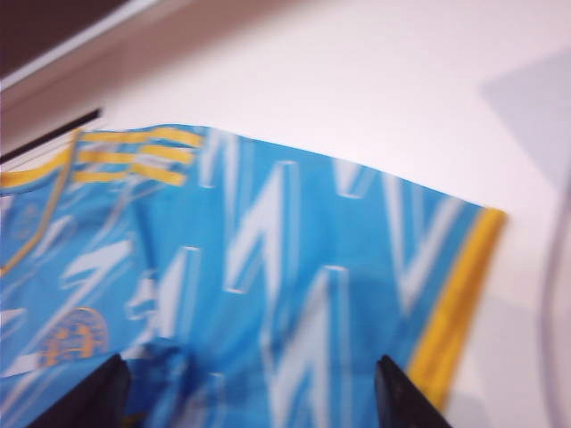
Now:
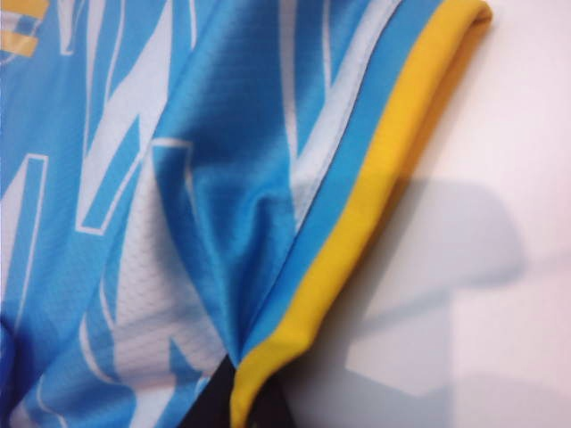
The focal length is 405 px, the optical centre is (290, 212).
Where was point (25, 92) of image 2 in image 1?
[181, 208]
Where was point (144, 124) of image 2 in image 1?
[269, 233]
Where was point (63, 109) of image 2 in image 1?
[212, 220]
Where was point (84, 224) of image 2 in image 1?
[231, 287]
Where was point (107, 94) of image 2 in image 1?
[241, 214]
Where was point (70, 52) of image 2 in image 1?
[211, 186]
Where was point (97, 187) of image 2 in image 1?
[242, 267]
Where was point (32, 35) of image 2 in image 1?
[182, 173]
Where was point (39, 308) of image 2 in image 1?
[207, 337]
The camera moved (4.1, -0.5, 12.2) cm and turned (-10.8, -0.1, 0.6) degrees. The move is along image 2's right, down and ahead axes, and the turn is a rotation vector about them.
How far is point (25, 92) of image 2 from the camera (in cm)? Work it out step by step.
Match in image 1: (181, 208)
Lens distortion: small
With the camera's turn undone = (181, 208) rotated by (10.8, 0.1, -0.6) degrees = (179, 132)
Parallax in x = 179 − 25 = 154 px
Pixels from centre = 179 − 290 = -111 px
Depth = (focal length × move right − pixels from centre × move ahead) / parallax = (405 × 4.1 − (-111) × 12.2) / 154 = (1660.5 − (-1354.2)) / 154 = 3014.7 / 154 = 19.6 cm
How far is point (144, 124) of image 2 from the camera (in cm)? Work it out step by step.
Match in image 1: (269, 233)
Lens distortion: small
With the camera's turn undone = (269, 233) rotated by (10.8, 0.1, -0.6) degrees = (269, 157)
Parallax in x = 269 − 144 = 125 px
Pixels from centre = 269 − 290 = -21 px
Depth = (focal length × move right − pixels from centre × move ahead) / parallax = (405 × 4.1 − (-21) × 12.2) / 125 = (1660.5 − (-256.2)) / 125 = 1916.7 / 125 = 15.3 cm
